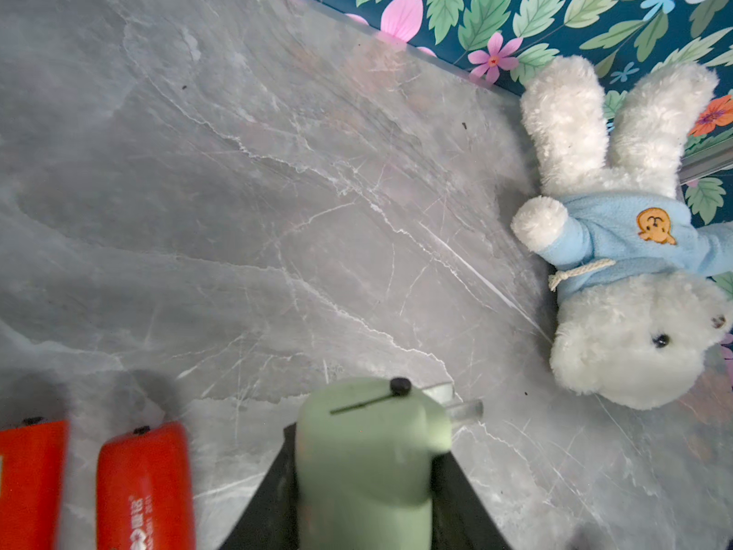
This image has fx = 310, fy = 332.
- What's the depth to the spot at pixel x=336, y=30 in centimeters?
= 28.7
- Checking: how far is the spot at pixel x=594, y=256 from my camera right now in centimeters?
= 27.3
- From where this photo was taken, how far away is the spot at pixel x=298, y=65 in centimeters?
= 25.9
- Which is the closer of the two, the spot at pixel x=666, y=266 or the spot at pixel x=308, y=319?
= spot at pixel x=308, y=319
